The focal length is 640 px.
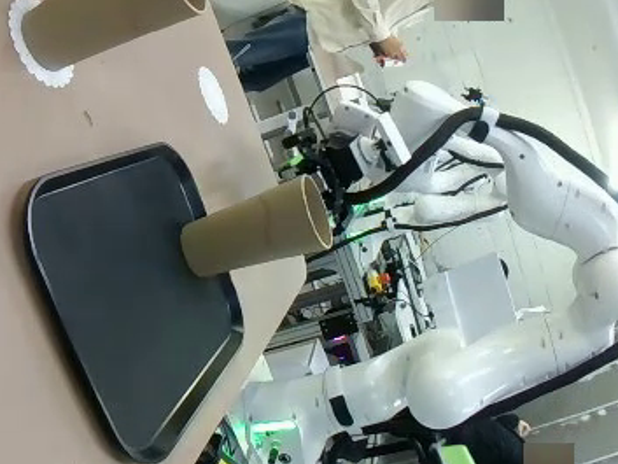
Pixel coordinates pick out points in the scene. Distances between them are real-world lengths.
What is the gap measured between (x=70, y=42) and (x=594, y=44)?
15.349 feet

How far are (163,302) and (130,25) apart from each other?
10.86 inches

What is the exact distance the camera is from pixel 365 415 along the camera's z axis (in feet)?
3.36

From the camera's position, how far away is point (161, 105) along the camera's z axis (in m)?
0.77

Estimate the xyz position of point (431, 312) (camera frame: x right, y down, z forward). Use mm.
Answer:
(535, 348, 2717)

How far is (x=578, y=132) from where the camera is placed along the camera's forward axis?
4950 millimetres

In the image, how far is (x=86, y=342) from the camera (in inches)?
19.22

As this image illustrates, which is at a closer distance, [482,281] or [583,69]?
[482,281]

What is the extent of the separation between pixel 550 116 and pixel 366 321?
3.27 m

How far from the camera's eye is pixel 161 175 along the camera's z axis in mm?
715

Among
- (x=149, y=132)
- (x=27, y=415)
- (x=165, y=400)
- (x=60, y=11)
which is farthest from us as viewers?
(x=149, y=132)

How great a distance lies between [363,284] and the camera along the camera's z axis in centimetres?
249.9

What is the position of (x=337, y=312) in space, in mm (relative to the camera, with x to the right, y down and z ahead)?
(120, 340, 2675)

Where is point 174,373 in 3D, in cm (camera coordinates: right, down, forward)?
(-13.3, 14.1, 60.9)

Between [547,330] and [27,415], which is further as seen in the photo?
[547,330]

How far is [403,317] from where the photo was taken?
103.39 inches

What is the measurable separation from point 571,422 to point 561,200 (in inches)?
154.41

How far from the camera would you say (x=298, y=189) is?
661 mm

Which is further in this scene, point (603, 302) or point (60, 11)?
point (603, 302)

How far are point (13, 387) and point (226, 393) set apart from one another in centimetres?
33.8

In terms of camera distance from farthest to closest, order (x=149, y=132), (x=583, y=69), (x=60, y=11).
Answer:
(x=583, y=69)
(x=149, y=132)
(x=60, y=11)

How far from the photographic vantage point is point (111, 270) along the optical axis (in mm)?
555

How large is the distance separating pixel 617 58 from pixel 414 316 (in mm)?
2619
